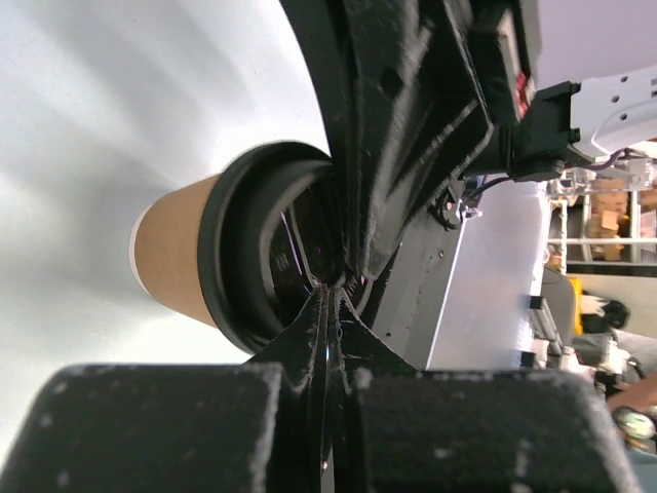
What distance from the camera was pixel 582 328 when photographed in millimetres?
3958

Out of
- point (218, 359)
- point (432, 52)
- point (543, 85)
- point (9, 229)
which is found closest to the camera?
point (432, 52)

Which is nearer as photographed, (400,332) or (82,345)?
(82,345)

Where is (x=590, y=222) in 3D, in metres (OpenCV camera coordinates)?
(2.446, -0.259, 3.757)

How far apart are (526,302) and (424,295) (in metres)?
0.46

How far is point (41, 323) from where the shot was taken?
0.554 feet

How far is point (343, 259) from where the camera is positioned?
0.16 metres

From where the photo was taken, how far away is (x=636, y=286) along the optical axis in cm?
371.1

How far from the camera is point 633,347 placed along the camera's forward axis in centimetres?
214.6

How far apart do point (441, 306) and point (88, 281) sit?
381 mm

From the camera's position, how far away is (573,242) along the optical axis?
3.75m

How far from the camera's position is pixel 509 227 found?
704mm

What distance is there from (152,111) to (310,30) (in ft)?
0.39

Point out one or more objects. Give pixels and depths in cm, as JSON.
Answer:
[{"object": "cup", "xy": [169, 252], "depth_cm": 15.8}]

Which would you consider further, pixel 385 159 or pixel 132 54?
pixel 132 54

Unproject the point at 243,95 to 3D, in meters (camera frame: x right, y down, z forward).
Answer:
(-0.056, -0.098, 0.253)

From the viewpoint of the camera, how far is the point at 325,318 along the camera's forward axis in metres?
0.11

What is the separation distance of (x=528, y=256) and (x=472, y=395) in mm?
861
